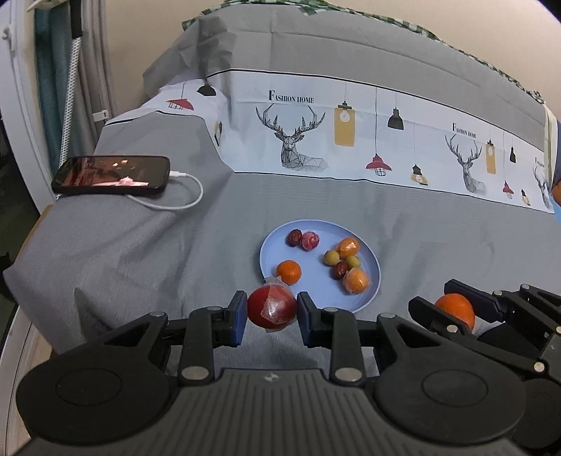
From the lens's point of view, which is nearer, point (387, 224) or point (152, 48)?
point (387, 224)

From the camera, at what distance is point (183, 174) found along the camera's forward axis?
33.1 centimetres

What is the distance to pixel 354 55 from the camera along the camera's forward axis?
0.61 m

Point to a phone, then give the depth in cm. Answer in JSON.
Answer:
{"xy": [112, 174], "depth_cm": 28.8}

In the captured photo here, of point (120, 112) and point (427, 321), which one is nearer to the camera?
point (427, 321)

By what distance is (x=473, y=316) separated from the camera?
5.52 inches

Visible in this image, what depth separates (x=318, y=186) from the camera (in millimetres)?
620

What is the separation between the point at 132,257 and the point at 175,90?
517 mm

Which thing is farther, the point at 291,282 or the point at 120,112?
the point at 120,112

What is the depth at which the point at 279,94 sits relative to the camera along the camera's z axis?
0.66 m

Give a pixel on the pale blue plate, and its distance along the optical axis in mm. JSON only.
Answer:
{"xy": [316, 230], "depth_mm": 488}

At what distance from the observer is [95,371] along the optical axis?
51 mm

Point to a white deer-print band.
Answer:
[296,137]

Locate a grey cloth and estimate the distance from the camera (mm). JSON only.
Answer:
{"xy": [140, 253], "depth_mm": 246}

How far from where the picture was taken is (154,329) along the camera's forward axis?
0.265 feet

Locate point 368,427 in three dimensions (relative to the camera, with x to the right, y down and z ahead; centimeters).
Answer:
(2.0, 4.0, 4.0)

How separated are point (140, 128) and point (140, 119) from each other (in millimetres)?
50

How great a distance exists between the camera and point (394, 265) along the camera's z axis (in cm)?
45.0

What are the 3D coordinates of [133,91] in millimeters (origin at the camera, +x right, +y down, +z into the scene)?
(-560, -571, 819)

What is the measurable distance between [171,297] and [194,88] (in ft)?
1.96

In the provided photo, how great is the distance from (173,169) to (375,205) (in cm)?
45.5
